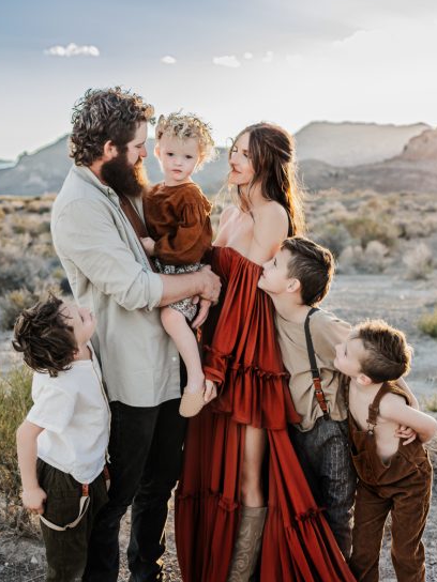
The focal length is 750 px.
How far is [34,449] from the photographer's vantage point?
303cm

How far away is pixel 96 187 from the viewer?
127 inches

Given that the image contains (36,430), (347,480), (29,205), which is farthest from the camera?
(29,205)

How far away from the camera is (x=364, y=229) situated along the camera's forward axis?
20178mm

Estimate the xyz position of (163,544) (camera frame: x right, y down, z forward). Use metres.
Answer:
(-0.29, 1.33, 3.95)

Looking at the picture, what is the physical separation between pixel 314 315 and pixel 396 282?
40.5 ft

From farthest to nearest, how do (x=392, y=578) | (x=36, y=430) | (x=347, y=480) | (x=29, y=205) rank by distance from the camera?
(x=29, y=205), (x=392, y=578), (x=347, y=480), (x=36, y=430)

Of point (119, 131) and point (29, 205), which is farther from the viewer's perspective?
point (29, 205)

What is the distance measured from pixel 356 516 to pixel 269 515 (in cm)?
45

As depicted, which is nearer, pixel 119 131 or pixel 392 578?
pixel 119 131

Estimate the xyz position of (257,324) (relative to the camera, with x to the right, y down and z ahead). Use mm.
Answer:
(180, 155, 3450)

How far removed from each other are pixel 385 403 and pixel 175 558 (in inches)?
75.3

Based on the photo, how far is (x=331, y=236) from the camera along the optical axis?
19.2 m

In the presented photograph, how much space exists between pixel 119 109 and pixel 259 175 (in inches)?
32.0

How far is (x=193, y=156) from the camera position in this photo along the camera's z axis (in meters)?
3.65

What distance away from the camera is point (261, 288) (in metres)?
3.43

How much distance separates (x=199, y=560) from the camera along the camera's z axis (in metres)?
3.76

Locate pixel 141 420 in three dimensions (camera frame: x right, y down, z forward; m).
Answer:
(-0.34, 0.58, 3.35)

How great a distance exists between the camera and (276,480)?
11.2 ft

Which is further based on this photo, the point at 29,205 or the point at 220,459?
the point at 29,205

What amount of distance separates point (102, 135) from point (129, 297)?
691 mm

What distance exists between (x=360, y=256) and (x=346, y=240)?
68.2 inches

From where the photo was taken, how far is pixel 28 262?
14540mm
